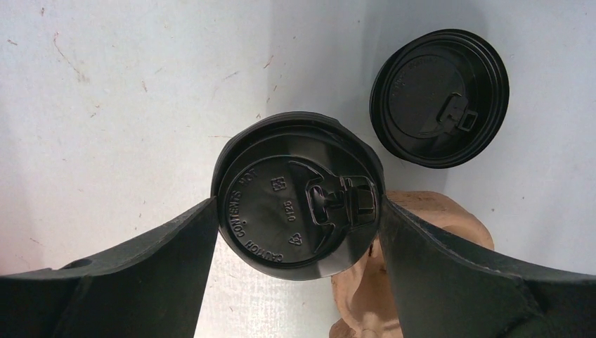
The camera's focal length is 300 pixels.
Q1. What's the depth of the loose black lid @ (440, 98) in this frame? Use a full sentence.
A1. From the look of it, the loose black lid @ (440, 98) is 219 millimetres from the camera.

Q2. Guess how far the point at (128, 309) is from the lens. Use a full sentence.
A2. Along the camera's viewing axis, the point at (128, 309) is 70 millimetres out.

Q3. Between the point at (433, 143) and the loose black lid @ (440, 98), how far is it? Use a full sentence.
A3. The real-world distance between the loose black lid @ (440, 98) and the point at (433, 143) is approximately 33 millimetres.

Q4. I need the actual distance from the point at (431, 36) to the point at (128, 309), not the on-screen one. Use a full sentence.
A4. Measured in 3D, the distance from the point at (431, 36) to the point at (128, 309) is 216 millimetres.

